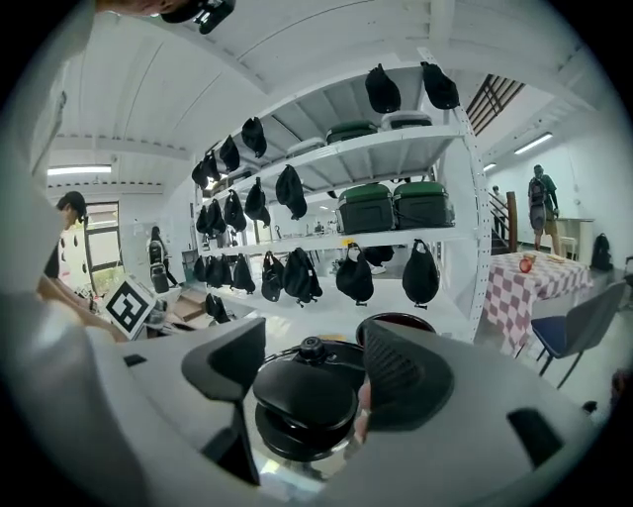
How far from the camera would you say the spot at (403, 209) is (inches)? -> 27.0
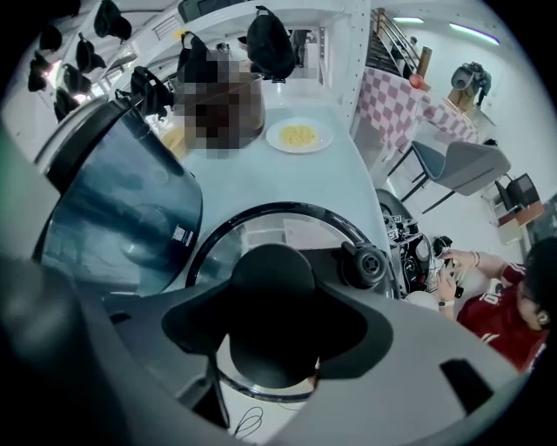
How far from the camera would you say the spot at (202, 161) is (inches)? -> 10.9
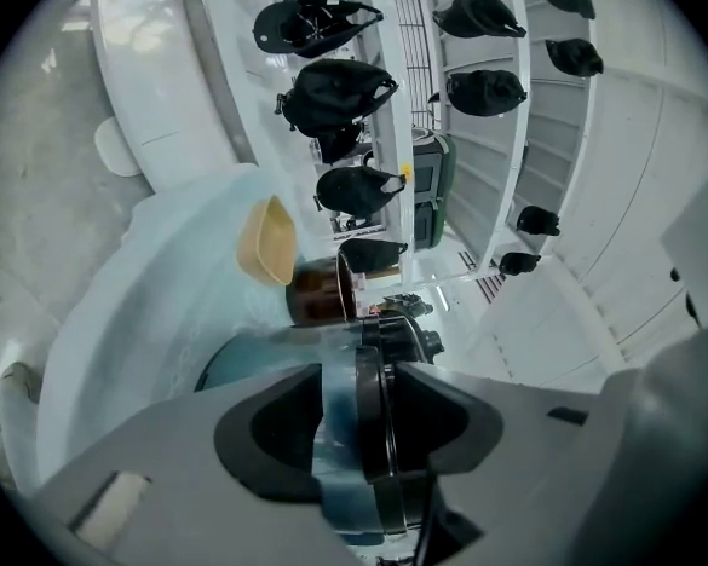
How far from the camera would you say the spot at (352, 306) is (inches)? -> 21.6
